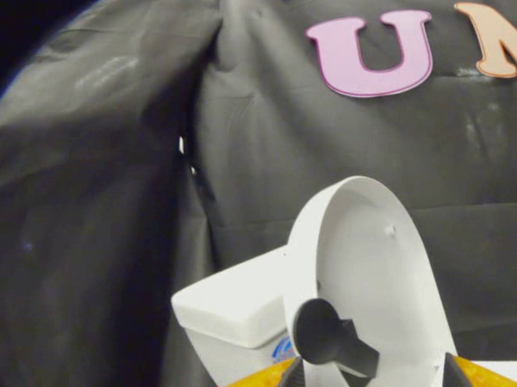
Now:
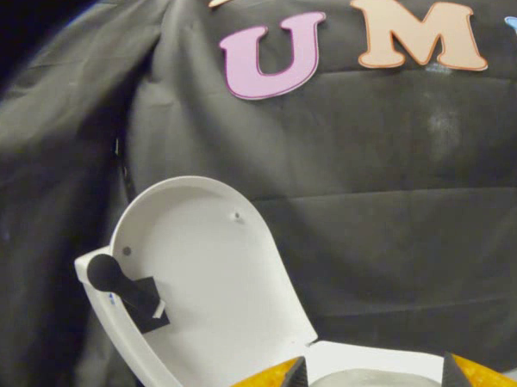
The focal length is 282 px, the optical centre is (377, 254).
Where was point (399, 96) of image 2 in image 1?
[512, 107]
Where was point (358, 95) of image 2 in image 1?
[473, 102]
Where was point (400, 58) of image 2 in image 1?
[513, 70]
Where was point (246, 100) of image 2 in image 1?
[350, 97]
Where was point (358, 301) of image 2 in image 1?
[472, 315]
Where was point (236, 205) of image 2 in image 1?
[389, 217]
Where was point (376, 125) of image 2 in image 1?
[494, 134]
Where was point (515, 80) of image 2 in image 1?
out of view
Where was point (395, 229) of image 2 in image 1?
[512, 240]
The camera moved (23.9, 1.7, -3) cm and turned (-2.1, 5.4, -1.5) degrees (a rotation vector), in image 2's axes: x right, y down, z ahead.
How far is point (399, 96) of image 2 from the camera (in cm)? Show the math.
Same point in image 1: (512, 107)
Lens distortion: too large to triangulate
Depth by eye ≈ 59.8 cm
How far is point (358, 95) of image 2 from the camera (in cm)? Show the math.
Same point in image 1: (473, 102)
Lens distortion: too large to triangulate
Depth by eye ≈ 59.2 cm
